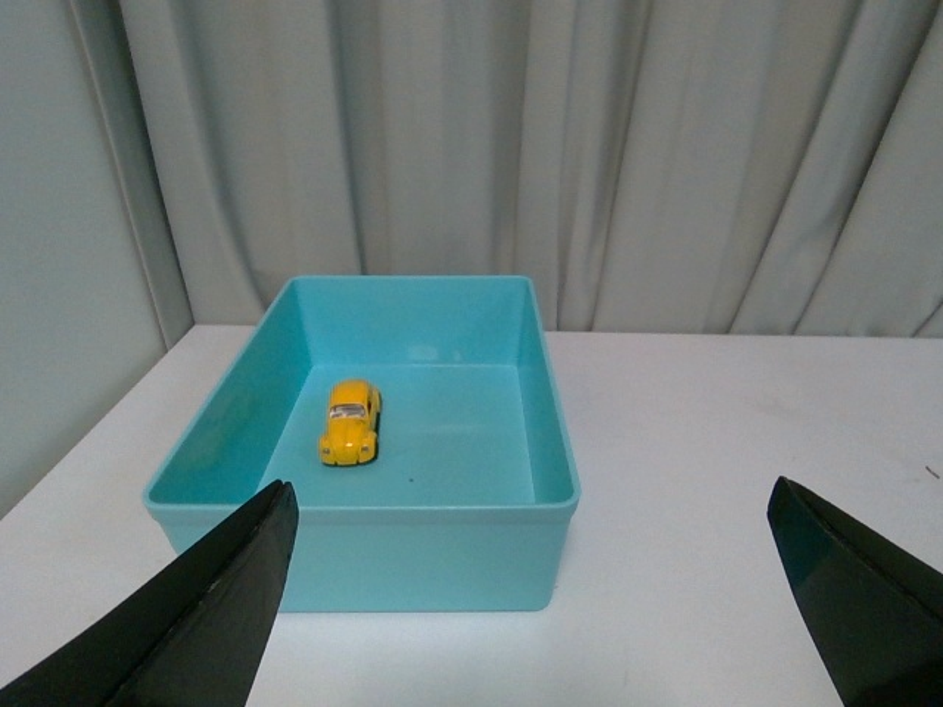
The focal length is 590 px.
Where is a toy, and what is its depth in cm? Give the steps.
Pixel: (351, 421)
Edges: (326, 421), (377, 425)
Size in pixels = sqrt((377 - 326)^2 + (425 - 421)^2) = 51 px
Actual size ≈ 4.2 cm
Depth = focal length * actual size / size in pixels = 590 * 4.2 / 51 = 48.6 cm
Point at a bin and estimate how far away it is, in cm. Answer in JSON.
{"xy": [554, 442], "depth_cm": 36.3}
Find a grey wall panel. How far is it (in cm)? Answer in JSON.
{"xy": [68, 221], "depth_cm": 50.2}
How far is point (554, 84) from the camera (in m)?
0.526
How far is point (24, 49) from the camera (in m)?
0.453
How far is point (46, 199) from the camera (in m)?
0.480
